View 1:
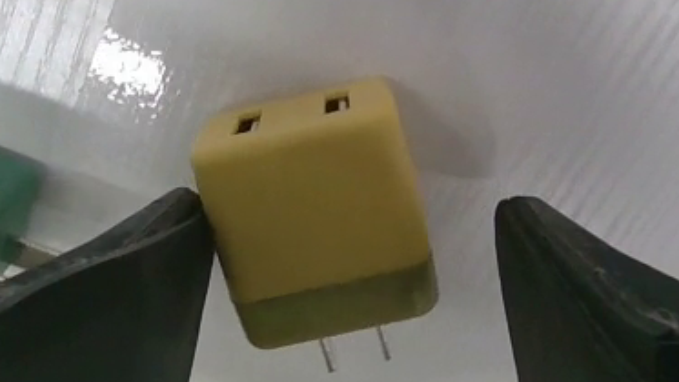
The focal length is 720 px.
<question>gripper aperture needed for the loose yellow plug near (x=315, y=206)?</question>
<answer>about 4 centimeters</answer>
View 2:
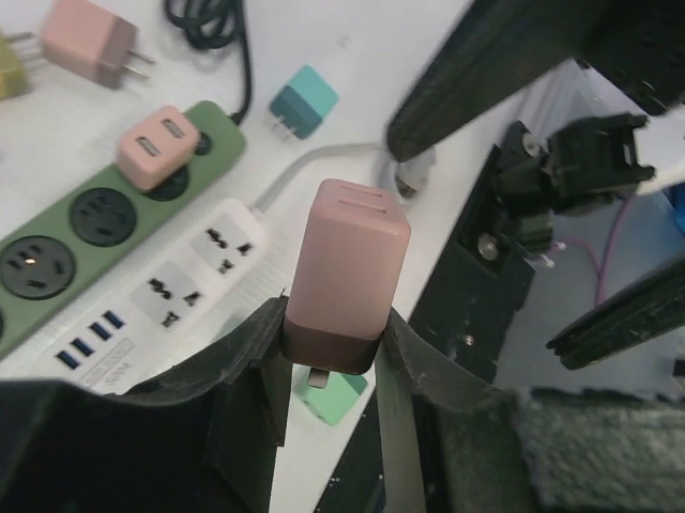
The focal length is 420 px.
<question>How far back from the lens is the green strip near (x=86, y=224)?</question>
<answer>about 25 centimeters</answer>
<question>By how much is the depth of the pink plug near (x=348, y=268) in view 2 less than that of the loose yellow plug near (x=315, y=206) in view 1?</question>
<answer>2 centimeters</answer>
